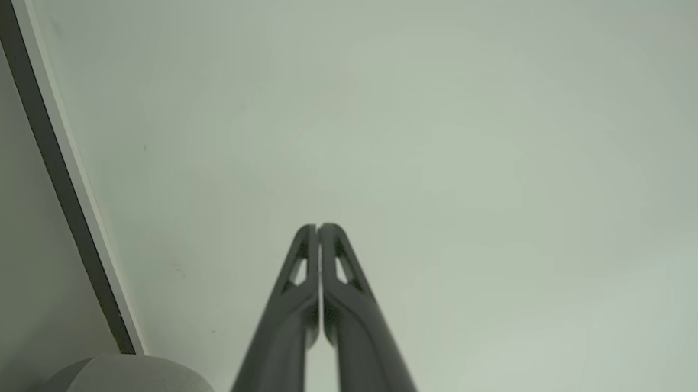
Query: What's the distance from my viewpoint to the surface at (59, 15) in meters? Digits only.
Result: 0.520
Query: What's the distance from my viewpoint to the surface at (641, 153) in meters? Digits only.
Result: 0.691
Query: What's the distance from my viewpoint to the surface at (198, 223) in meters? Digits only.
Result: 0.711
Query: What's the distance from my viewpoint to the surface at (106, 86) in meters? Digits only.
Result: 0.576
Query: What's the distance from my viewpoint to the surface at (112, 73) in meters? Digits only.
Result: 0.568
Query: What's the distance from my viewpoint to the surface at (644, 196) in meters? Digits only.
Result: 0.732
